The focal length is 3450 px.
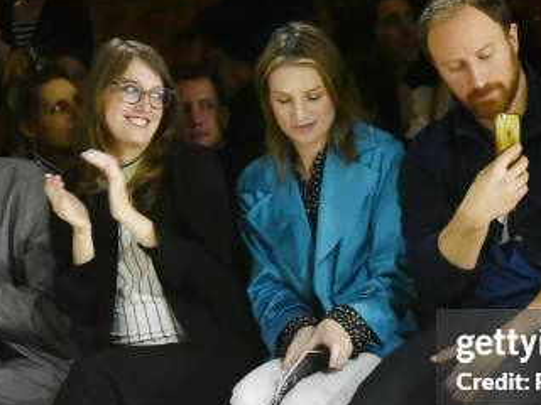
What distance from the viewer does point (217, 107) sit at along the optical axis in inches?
334

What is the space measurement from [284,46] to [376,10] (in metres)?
0.71

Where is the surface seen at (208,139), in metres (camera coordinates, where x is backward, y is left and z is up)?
(-8.45, 0.15, 0.16)

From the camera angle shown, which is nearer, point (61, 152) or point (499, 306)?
point (499, 306)

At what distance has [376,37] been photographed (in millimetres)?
8346

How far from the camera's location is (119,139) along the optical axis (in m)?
8.12

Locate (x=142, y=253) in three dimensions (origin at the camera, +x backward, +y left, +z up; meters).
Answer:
(-7.98, 0.30, -0.12)

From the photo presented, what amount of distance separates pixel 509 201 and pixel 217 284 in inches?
38.7

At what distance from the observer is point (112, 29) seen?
29.2 ft

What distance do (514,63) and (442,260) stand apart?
0.50 meters

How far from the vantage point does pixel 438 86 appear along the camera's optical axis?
812 cm

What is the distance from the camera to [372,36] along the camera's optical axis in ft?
27.4

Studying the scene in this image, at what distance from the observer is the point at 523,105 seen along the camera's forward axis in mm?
7392

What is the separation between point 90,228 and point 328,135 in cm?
63

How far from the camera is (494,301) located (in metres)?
7.29

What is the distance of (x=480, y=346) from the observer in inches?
283

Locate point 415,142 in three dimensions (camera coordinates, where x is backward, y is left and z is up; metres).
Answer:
(-7.61, -0.32, 0.13)

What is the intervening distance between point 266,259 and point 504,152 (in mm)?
902

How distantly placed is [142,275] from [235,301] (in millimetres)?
228
